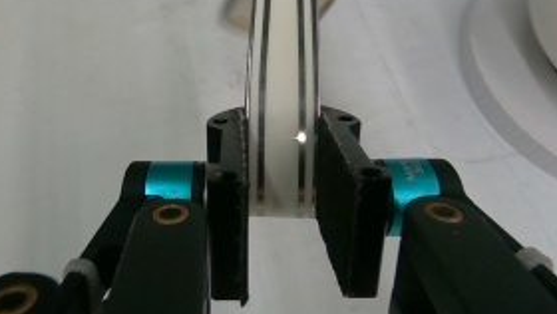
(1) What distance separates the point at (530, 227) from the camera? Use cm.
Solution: 23.5 centimeters
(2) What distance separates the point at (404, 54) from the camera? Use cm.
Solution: 27.2 centimeters
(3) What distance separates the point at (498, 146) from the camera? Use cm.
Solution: 25.3 centimeters
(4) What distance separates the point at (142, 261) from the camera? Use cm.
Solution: 5.9 centimeters
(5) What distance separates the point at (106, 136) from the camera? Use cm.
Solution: 23.2 centimeters
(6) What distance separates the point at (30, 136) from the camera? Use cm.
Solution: 22.7 centimeters
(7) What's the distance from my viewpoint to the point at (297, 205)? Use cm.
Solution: 9.2 centimeters
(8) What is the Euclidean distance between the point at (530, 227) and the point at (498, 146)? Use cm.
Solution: 4.6 centimeters
